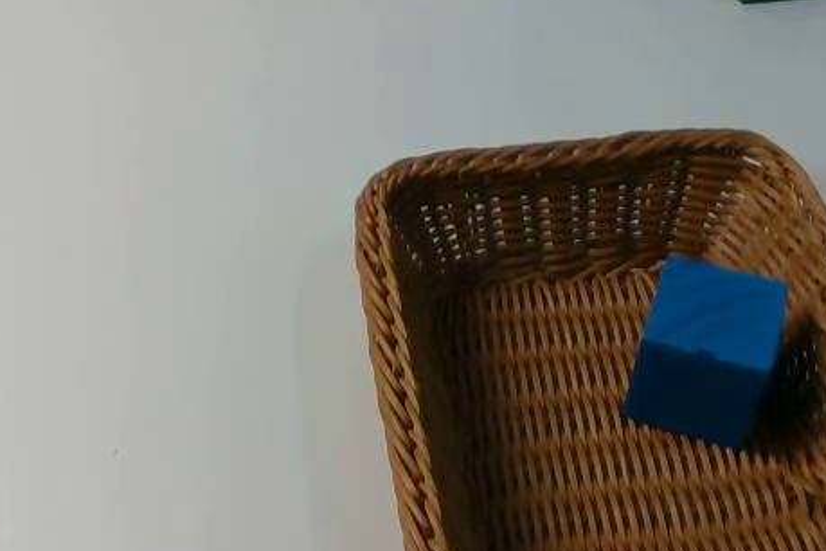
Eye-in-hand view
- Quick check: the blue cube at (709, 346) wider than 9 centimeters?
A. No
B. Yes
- A
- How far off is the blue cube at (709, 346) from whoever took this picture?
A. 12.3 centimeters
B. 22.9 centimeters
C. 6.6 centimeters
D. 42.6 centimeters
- D
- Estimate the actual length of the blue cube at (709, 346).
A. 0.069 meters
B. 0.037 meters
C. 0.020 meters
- A
